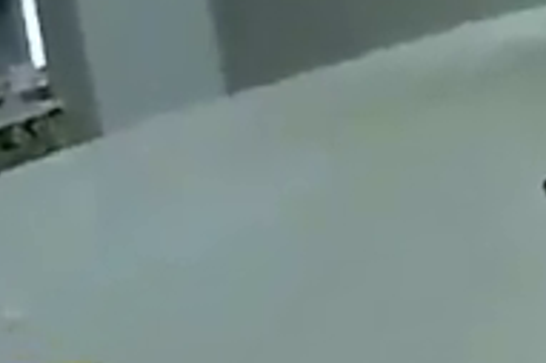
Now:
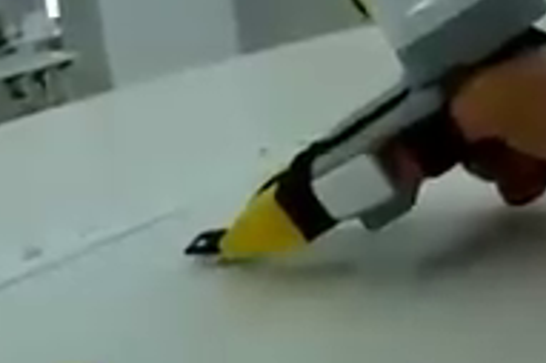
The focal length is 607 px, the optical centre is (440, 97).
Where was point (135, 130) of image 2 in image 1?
[132, 170]
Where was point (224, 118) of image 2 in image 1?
[220, 154]
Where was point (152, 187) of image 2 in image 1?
[155, 223]
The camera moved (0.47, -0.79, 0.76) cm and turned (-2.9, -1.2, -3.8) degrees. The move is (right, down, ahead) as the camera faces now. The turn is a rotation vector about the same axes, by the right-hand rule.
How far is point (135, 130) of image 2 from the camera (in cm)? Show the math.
In image 1: (132, 170)
Lens distortion: too large to triangulate
Estimated depth ≈ 58.1 cm
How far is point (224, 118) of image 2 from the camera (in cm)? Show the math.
In image 1: (220, 154)
Lens distortion: too large to triangulate
Estimated depth ≈ 58.2 cm
